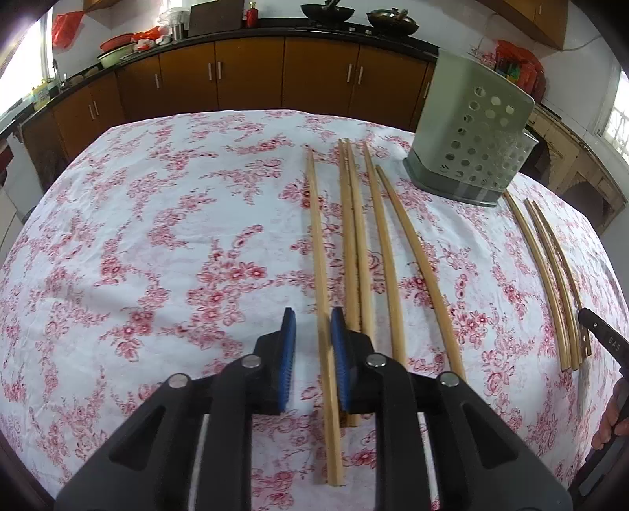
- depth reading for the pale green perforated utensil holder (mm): 157
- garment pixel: Garment not visible
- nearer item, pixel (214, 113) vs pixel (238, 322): pixel (238, 322)
